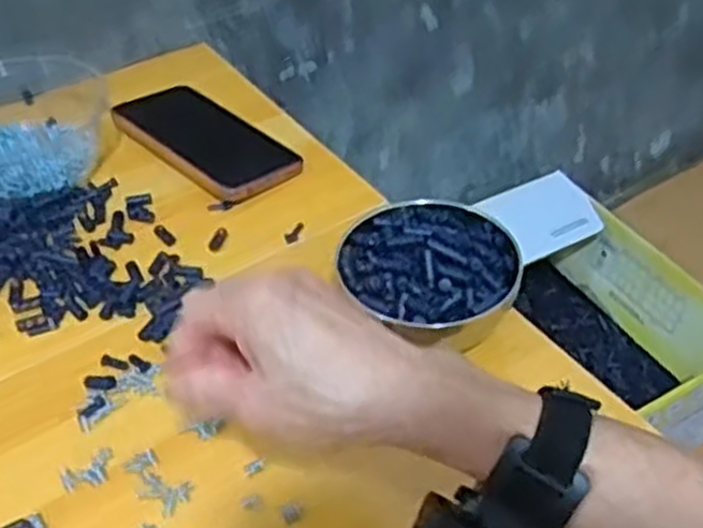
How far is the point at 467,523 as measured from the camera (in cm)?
36.0

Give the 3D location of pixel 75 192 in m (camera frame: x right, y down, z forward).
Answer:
(-0.203, -0.053, 0.661)

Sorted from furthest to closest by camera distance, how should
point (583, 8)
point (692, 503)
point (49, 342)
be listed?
point (583, 8) → point (49, 342) → point (692, 503)

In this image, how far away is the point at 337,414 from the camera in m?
0.349

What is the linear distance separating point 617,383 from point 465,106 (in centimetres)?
41.6

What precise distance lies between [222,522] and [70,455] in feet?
0.320

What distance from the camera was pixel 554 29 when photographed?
3.643ft

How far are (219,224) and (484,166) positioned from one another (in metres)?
0.611

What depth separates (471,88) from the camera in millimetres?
1082

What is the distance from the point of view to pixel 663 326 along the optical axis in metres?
1.079

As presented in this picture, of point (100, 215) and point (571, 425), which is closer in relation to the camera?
point (571, 425)

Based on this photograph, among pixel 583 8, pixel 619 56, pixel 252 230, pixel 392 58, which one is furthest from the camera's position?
pixel 619 56

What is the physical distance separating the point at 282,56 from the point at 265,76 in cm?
2.9

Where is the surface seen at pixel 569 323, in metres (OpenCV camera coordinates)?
(0.301, 0.082, 1.168)

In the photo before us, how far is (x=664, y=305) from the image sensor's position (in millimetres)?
1073

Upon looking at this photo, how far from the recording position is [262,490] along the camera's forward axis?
0.464m

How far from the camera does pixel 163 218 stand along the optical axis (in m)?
0.639

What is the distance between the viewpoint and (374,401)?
34.5 cm

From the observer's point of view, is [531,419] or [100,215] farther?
[100,215]

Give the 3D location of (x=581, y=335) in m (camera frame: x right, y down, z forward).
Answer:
(0.314, 0.098, 1.154)

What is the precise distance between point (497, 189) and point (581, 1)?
27.6 centimetres

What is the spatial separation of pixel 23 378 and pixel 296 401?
0.249 meters

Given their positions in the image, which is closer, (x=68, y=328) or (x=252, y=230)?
(x=68, y=328)
